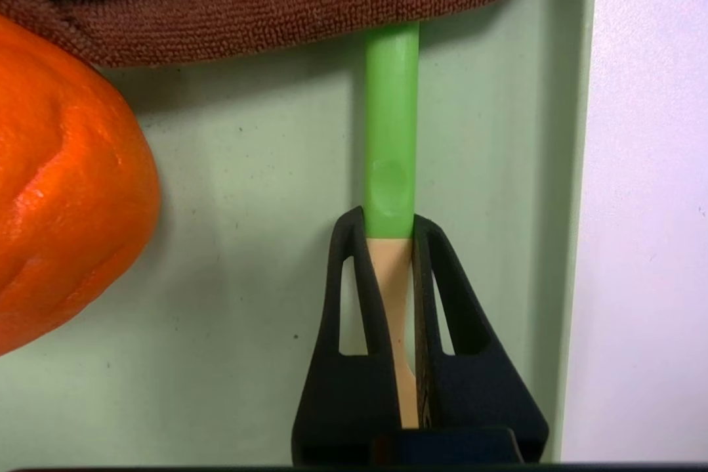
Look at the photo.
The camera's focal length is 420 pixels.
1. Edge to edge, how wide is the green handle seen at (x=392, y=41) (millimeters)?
Looks like 13 millimeters.
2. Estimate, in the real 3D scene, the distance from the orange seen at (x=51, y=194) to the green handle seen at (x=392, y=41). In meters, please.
Approximately 0.080 meters.
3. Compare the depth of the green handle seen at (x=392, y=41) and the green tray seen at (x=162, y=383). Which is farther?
Looks like the green tray.
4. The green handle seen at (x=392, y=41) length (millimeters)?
53 millimeters, roughly.
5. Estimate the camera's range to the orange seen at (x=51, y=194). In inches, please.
2.9 inches from the camera.
